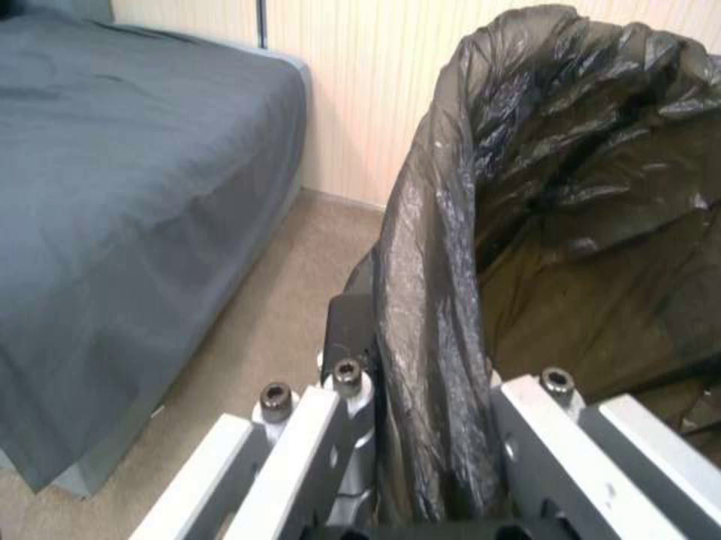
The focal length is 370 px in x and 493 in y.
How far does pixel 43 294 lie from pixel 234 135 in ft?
1.071

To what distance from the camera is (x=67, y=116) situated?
50.5 cm

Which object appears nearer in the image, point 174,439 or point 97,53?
point 174,439

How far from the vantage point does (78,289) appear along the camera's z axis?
0.333m

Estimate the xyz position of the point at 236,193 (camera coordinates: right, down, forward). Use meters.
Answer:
(-0.192, -0.098, 0.572)

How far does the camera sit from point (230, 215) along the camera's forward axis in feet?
1.854

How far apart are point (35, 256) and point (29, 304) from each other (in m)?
0.037

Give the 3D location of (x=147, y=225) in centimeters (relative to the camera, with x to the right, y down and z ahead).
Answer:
(-23.5, -4.3, 40.5)

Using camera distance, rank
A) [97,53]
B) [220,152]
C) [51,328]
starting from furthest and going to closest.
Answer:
1. [97,53]
2. [220,152]
3. [51,328]

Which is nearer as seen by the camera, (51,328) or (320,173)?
(51,328)

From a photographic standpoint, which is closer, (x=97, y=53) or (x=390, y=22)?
(x=97, y=53)

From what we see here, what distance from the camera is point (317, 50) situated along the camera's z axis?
0.901 m

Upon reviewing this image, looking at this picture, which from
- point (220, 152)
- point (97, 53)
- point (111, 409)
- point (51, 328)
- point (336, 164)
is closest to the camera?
point (51, 328)

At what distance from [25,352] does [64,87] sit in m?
0.436

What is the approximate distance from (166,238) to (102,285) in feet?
0.289

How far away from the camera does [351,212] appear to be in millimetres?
1043

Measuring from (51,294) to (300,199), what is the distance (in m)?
0.774

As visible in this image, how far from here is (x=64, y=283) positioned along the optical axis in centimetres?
32.4

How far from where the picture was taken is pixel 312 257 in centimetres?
89.1

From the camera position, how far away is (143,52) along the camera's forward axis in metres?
0.746

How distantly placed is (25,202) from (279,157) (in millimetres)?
440

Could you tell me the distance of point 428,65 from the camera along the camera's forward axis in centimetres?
85.6

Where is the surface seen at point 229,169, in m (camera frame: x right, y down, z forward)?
(-0.194, -0.120, 0.548)
